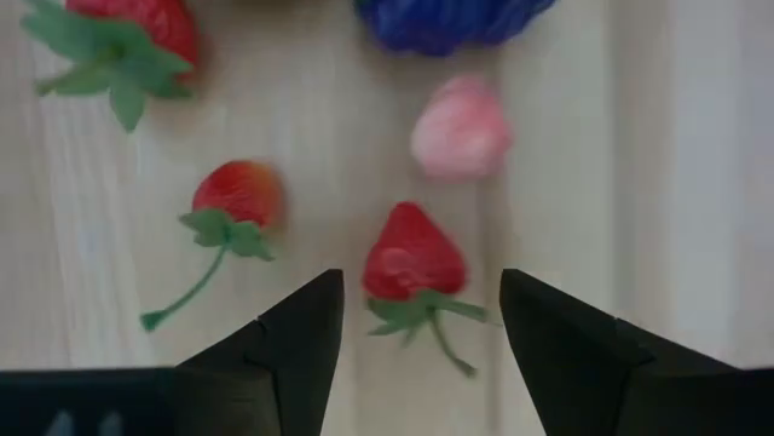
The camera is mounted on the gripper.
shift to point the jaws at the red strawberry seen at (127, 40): Left: 0.08 m; up: 0.06 m
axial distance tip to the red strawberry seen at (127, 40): 0.01 m
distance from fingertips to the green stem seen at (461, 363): 0.04 m
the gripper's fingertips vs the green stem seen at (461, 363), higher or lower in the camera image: Higher
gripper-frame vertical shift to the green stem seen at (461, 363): Down: 0.04 m
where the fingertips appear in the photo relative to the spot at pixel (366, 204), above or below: Below
